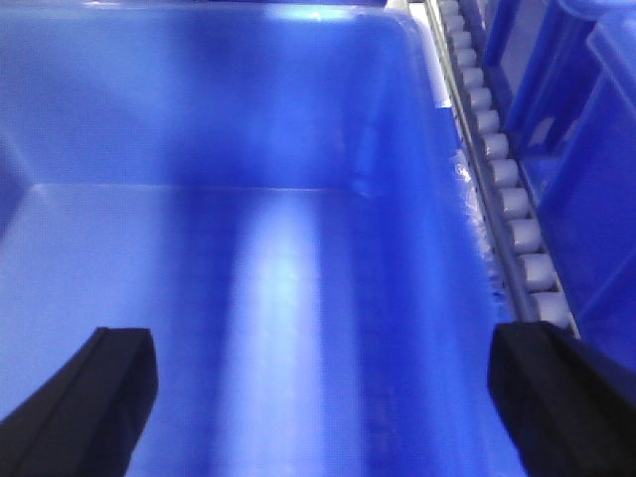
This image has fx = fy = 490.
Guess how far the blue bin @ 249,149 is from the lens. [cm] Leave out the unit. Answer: 39.1
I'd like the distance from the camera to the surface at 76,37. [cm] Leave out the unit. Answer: 31.8
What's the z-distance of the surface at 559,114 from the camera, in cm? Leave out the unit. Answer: 43.0
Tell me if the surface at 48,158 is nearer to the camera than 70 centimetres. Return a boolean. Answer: true
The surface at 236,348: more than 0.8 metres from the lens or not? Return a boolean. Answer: false
